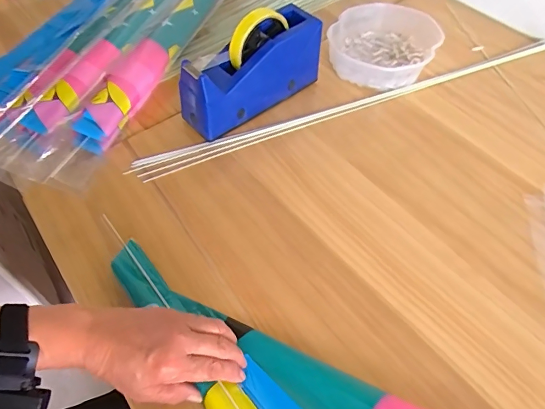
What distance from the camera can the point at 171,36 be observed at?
68.4 centimetres

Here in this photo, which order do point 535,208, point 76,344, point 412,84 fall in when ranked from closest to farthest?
point 76,344 → point 535,208 → point 412,84

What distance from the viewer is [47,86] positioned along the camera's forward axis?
607 millimetres

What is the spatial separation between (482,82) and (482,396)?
17.66 inches

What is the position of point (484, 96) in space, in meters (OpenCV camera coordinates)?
(0.295, -0.150, 0.642)

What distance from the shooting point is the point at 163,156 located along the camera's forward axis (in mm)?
557

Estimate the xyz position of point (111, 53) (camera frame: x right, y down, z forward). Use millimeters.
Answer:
(-255, -236, 647)

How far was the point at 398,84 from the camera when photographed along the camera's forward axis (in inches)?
25.23

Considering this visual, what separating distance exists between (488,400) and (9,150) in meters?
0.628

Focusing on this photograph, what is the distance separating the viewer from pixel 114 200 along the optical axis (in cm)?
51.0

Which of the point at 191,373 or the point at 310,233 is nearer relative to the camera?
the point at 191,373

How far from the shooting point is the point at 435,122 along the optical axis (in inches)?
23.75

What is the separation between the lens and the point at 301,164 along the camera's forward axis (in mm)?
546

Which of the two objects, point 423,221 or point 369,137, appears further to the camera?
point 369,137

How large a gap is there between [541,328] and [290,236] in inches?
10.30

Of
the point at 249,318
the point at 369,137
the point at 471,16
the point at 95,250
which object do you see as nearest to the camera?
the point at 249,318

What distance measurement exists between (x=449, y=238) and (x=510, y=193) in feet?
0.346

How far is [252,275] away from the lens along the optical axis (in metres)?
0.454

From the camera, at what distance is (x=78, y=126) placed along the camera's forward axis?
1.814 ft

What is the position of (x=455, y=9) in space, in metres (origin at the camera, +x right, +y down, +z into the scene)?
(0.306, -0.329, 0.780)

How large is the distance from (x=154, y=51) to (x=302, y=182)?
0.326 metres

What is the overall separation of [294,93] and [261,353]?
38.9 cm

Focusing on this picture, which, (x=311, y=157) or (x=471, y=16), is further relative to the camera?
(x=471, y=16)
